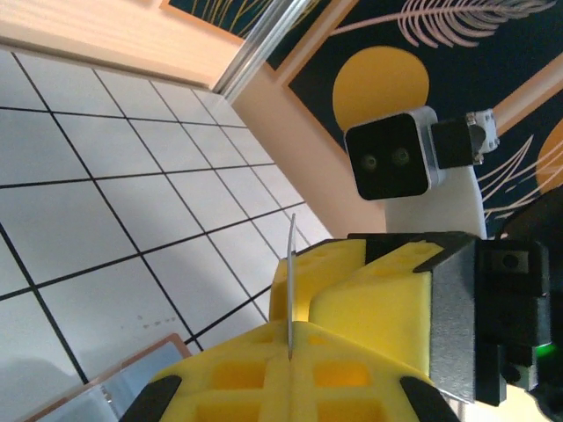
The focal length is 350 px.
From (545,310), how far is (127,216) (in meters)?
0.359

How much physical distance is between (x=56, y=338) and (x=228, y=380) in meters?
0.248

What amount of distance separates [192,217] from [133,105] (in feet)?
0.664

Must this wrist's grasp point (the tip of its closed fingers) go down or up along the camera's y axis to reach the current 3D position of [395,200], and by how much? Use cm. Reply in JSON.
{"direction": "up", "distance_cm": 4.1}

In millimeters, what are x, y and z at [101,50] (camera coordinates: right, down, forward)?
(-272, -248, 525)

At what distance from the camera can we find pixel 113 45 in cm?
53.1

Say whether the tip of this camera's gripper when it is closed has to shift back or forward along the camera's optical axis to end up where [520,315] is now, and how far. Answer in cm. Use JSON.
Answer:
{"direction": "forward", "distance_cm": 4.2}

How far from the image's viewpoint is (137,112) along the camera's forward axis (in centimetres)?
50.1

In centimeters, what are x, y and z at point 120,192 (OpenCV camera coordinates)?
(-17.8, -2.3, 38.7)

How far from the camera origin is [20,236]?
0.285m

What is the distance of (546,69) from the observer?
0.527 meters

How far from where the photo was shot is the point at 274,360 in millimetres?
70

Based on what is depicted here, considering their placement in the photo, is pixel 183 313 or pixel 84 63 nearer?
pixel 183 313

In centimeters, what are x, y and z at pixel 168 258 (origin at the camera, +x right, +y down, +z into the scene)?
(-12.0, 4.9, 37.4)

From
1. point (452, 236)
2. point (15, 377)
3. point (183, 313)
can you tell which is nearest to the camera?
point (452, 236)

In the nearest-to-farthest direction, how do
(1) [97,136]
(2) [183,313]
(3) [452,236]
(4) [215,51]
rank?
(3) [452,236] → (2) [183,313] → (1) [97,136] → (4) [215,51]

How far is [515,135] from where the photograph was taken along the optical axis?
1.835ft

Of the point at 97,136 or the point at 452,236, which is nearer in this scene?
the point at 452,236

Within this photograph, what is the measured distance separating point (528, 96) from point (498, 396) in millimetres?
571

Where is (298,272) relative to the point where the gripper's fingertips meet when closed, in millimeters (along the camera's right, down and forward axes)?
(6, -10, 44)

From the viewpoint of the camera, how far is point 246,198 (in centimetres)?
55.5

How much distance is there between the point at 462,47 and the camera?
0.577 m

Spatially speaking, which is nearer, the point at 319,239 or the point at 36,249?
the point at 36,249

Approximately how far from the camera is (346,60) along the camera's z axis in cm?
67.2

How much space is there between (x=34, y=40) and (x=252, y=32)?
396mm

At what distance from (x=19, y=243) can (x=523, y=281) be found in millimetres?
342

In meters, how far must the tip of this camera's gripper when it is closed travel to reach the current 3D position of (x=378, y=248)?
0.092
